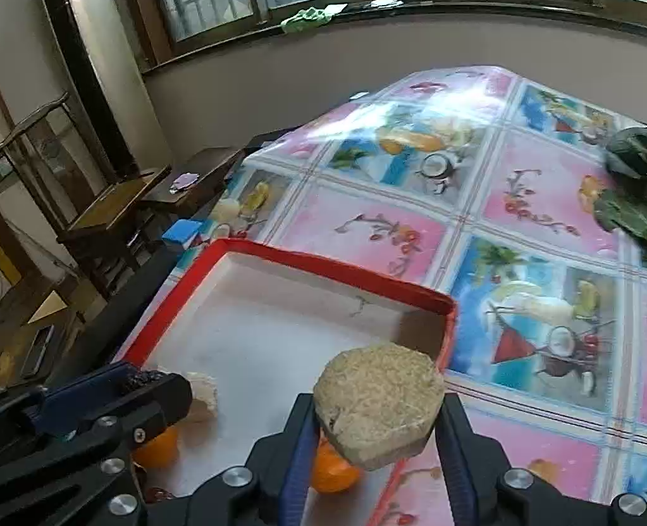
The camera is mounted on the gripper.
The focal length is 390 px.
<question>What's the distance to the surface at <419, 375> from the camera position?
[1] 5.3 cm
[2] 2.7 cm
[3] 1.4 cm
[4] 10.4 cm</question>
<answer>[4]</answer>
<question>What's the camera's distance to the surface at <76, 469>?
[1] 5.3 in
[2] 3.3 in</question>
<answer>[2]</answer>
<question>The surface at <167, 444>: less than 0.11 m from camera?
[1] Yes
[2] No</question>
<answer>[2]</answer>
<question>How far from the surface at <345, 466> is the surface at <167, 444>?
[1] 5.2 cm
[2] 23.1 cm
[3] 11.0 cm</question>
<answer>[3]</answer>
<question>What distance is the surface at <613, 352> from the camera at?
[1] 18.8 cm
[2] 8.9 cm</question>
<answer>[1]</answer>
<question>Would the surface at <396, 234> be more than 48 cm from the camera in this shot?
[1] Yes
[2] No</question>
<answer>[2]</answer>
